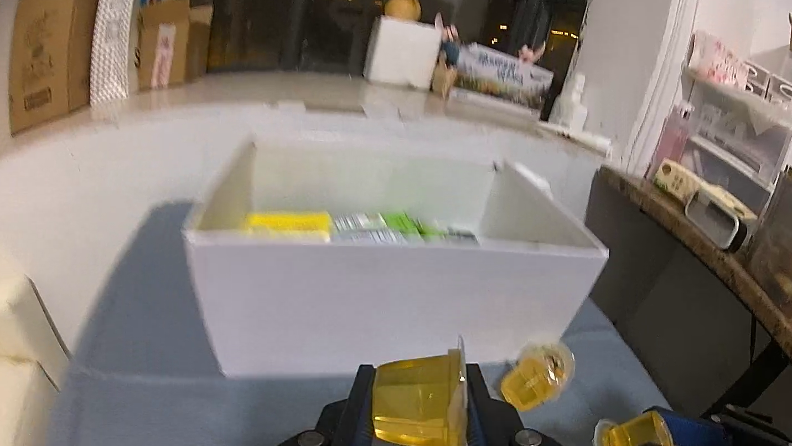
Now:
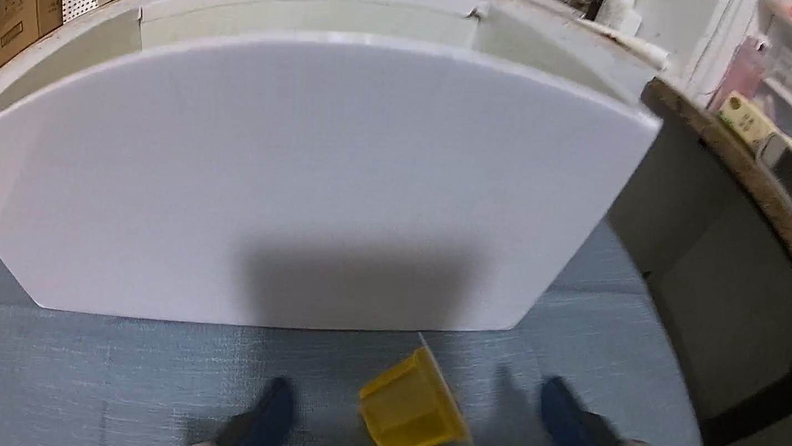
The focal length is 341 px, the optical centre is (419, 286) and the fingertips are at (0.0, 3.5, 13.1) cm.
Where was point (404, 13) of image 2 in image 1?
[450, 168]
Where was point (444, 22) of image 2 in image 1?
[475, 173]
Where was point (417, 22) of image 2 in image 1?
[458, 174]
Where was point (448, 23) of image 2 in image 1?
[477, 173]
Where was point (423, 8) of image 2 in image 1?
[462, 164]
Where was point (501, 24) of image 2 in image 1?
[514, 179]
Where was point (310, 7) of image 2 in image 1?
[380, 158]
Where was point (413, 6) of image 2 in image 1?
[456, 163]
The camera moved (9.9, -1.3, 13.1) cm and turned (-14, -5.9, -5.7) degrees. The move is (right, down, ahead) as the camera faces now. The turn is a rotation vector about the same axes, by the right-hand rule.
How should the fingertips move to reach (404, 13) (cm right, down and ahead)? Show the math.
In image 1: (450, 168)
Lens distortion: too large to triangulate
Depth by eye ≈ 18.7 cm
Right of the camera ≈ -1.1 cm
Down from the camera ≈ -19.6 cm
Offset = (right, down, depth) - fingertips = (-1.1, -19.6, 18.7) - (0.0, 3.5, 13.1) = (-1.1, -23.1, 5.6) cm
Would the fingertips close on that exact spot? no
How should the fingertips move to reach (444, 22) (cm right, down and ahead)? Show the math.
In image 1: (475, 173)
Lens distortion: noticeable, but triangulation still works here
Corrected for the turn = (475, 173) rotated by (14, 5.9, 5.7) degrees = (539, 75)
Shift in x = 539 - 444 = 95 px
Pixels from centre = 539 - 419 = 120 px
Depth = (focal length × move right - pixels from centre × move ahead) / shift = (341 × 9.9 - 120 × 13.1) / 95 = (3375.9 - 1572) / 95 = 1803.9 / 95 = 19.0 cm
Right of the camera ≈ 1.8 cm
Down from the camera ≈ -18.8 cm
Offset = (right, down, depth) - fingertips = (1.8, -18.8, 19.0) - (0.0, 3.5, 13.1) = (1.8, -22.3, 5.9) cm
Would the fingertips close on that exact spot? no
